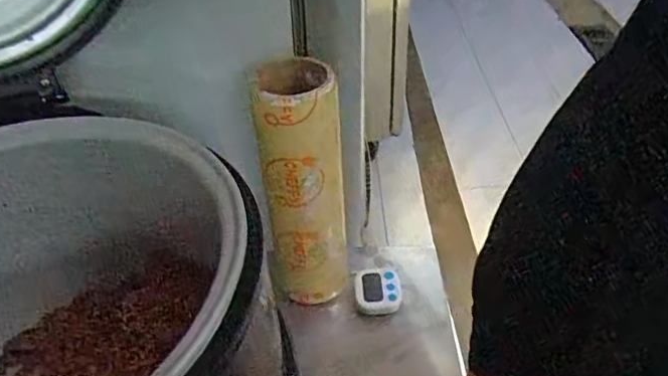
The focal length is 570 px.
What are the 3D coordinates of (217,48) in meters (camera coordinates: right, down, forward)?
(-0.122, -0.146, 0.598)

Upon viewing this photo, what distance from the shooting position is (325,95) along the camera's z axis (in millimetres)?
567

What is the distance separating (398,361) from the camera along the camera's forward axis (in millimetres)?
677

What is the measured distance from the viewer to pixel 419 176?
212.4 cm

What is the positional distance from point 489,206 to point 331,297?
159.3cm

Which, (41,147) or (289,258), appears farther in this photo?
(289,258)

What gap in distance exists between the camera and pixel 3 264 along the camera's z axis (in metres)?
0.575

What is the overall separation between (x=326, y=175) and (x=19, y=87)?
0.316 meters

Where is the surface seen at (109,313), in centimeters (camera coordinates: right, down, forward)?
(-24.8, 13.8, 62.3)

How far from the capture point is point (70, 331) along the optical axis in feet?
2.021

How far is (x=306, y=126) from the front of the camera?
0.576m

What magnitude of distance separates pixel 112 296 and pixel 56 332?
0.067 m

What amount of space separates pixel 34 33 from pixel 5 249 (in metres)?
0.215

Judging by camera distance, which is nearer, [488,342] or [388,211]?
[488,342]

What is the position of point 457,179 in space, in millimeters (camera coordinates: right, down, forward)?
(464, -32, 2147)

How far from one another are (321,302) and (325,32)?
13.63 inches

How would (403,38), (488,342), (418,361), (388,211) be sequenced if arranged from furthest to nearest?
(388,211) > (403,38) > (418,361) > (488,342)

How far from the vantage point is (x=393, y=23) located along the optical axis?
5.115ft

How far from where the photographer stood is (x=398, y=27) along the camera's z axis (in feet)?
5.288

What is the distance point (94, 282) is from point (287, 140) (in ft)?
0.870

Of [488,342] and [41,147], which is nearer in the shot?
[488,342]

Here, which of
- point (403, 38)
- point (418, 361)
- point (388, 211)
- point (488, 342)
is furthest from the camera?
point (388, 211)

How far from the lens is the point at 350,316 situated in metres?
0.731
